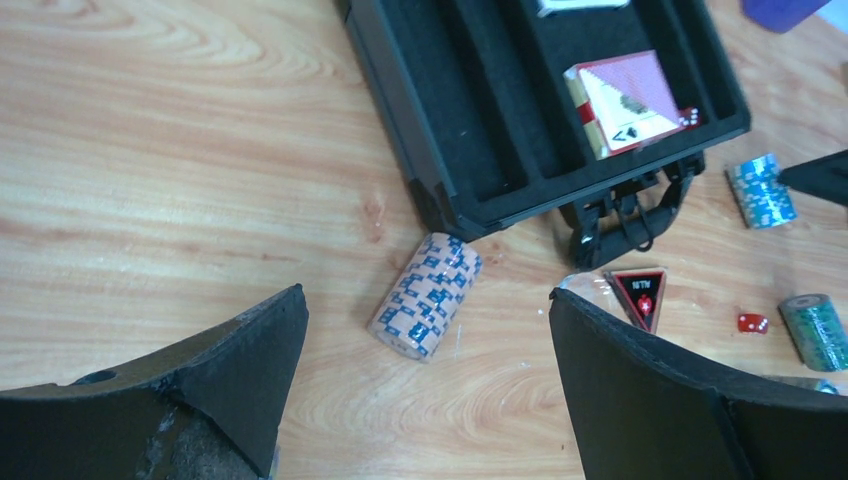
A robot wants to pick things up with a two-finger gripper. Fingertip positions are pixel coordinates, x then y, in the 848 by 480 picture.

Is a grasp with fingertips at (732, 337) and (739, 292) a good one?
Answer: No

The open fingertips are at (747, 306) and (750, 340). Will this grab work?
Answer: Yes

